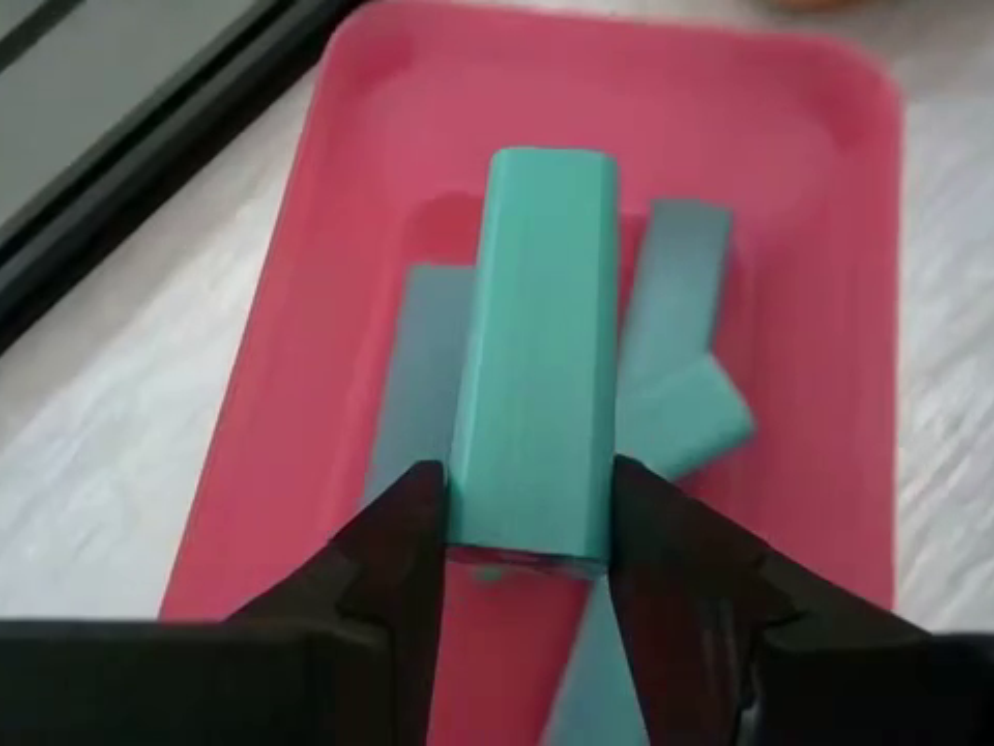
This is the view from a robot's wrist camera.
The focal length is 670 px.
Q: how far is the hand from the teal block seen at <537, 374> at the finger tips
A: Approx. 2.2 centimeters.
